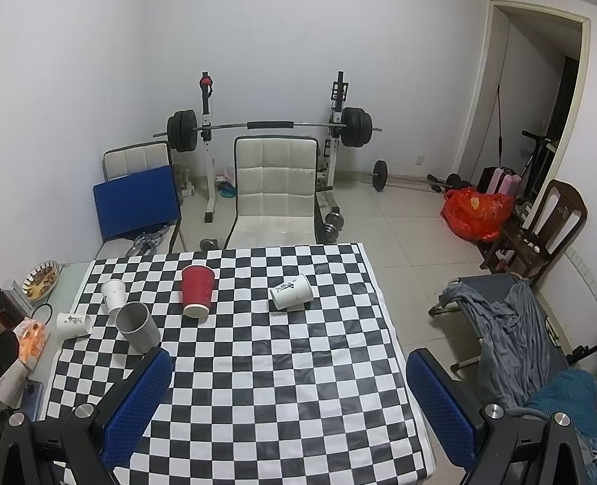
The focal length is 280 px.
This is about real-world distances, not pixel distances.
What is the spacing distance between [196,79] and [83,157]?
1.30 metres

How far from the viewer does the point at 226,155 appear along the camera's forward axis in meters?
2.52

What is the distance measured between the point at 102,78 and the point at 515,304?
2.90m

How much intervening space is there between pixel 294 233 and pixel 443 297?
0.93 meters

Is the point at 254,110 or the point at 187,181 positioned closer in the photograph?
the point at 254,110

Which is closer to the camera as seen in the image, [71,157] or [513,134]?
[71,157]

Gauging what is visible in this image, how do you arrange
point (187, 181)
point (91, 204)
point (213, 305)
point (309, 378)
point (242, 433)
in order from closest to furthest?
1. point (242, 433)
2. point (309, 378)
3. point (213, 305)
4. point (91, 204)
5. point (187, 181)

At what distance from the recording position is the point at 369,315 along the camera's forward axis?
2.408 feet

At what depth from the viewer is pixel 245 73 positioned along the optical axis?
6.727 feet

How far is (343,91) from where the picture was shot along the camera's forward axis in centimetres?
202.8

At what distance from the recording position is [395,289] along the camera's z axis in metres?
1.83

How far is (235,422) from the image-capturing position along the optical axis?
49.5 cm

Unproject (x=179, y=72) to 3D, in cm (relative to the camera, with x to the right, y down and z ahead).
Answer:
(-97.0, -145.5, 191.8)

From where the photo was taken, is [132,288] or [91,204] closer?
[132,288]

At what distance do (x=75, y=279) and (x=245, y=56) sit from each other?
6.849 feet

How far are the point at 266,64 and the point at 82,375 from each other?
2401 mm

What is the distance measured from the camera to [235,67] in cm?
199.9

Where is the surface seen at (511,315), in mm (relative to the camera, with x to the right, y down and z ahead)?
(1339, 414, 1352)

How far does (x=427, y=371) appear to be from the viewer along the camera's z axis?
89mm

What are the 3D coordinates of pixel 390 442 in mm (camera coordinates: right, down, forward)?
(205, 422, 471)

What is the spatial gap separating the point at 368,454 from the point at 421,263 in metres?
1.81

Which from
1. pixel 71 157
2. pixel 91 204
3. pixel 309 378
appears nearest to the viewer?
pixel 309 378

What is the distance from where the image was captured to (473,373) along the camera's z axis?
4.441ft
